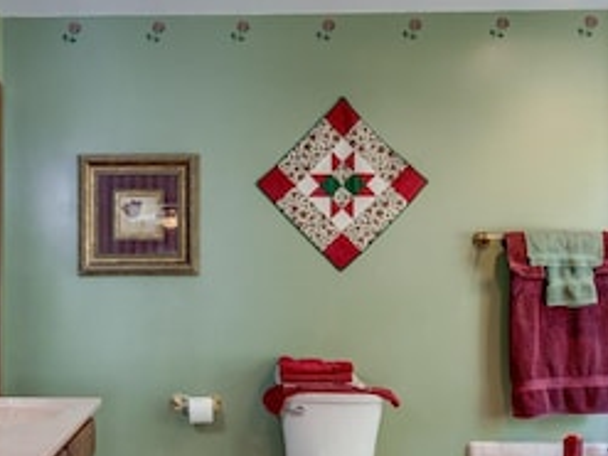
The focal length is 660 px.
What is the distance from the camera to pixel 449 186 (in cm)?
308

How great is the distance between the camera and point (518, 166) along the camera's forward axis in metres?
3.14

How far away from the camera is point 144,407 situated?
2.70 m

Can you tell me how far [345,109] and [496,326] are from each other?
1139 mm

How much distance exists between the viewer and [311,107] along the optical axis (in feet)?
9.92

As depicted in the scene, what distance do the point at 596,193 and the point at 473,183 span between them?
0.53 meters

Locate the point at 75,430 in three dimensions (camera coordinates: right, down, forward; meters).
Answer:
(-0.57, 0.50, 1.53)

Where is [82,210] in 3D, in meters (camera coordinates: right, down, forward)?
(-0.97, -0.07, 2.77)

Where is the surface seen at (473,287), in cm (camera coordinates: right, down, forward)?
(70, 28, 305)

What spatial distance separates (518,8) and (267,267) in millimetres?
1528

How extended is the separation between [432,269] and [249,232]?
80cm

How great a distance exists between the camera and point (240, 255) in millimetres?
2881

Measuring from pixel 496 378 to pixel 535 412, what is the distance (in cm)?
20

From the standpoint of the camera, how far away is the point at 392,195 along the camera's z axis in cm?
303

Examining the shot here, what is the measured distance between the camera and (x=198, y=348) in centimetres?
279

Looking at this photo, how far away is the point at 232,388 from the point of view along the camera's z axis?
9.16ft

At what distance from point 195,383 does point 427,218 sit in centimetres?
123

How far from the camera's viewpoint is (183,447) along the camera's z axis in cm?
271
